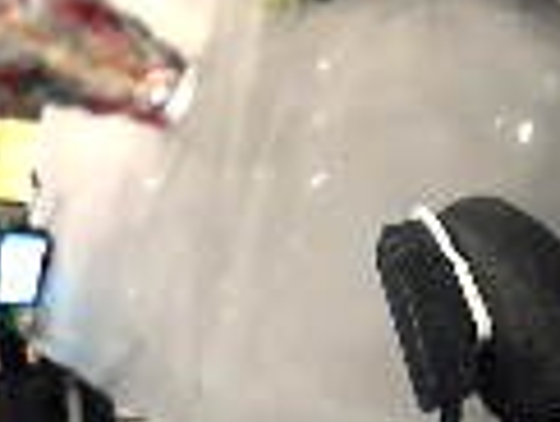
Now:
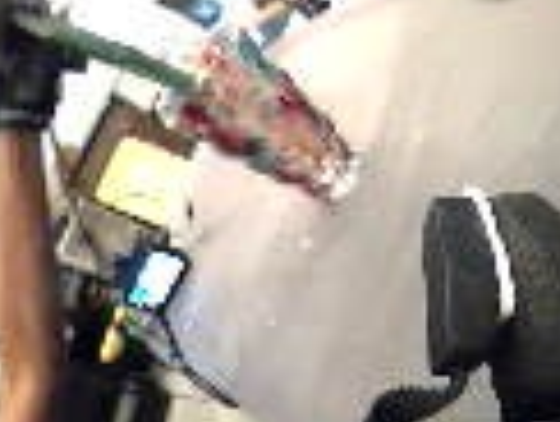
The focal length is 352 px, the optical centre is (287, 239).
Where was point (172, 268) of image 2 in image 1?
[31, 249]
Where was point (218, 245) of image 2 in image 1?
[73, 212]
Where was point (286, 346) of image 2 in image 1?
[155, 317]
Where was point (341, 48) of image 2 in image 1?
out of view
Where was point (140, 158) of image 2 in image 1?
[12, 137]
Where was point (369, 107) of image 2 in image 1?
[202, 5]
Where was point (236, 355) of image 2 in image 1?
[112, 338]
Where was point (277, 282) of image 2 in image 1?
[132, 240]
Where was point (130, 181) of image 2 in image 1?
[9, 164]
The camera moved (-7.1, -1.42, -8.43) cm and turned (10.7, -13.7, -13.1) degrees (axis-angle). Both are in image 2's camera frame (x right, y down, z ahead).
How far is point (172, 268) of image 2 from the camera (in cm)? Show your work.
Same point in image 1: (31, 249)
Lens distortion: too large to triangulate
Depth ≈ 69.0 cm
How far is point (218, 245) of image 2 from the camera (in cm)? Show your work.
Same point in image 1: (73, 212)
Lens distortion: too large to triangulate
Depth ≈ 66.6 cm
